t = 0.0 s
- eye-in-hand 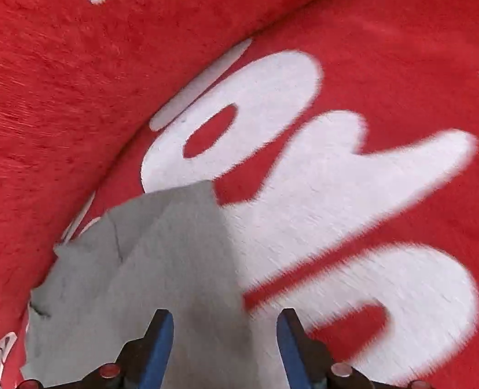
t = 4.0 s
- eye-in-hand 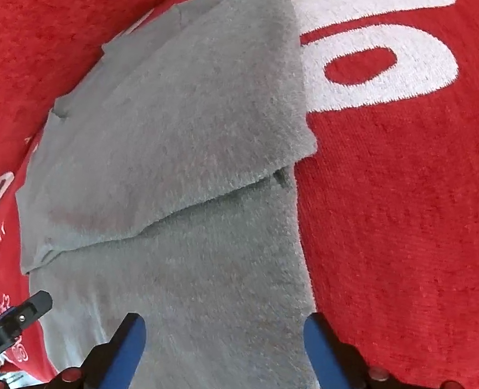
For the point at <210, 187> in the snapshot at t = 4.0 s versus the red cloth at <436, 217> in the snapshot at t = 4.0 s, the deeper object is the point at <210, 187> in the snapshot at t = 4.0 s.
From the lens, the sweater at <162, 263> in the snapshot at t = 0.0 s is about 16.4 centimeters away.
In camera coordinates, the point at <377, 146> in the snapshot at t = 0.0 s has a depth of 12.0 centimeters.
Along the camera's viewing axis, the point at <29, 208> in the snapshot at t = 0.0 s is 20.0 centimeters out.
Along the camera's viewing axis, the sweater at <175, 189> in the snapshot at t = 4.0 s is 18.2 centimeters out.
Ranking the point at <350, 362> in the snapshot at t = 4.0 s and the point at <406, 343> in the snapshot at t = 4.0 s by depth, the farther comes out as the point at <406, 343> in the snapshot at t = 4.0 s.
